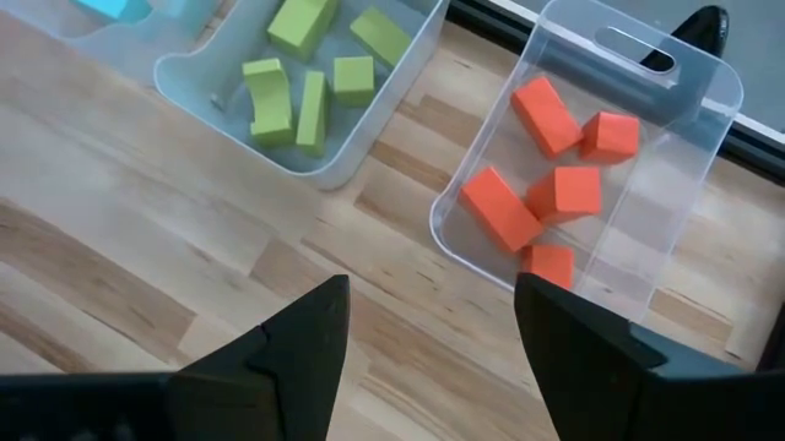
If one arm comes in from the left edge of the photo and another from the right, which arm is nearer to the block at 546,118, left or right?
Right.
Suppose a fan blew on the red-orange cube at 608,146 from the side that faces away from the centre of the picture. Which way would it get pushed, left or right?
Left.
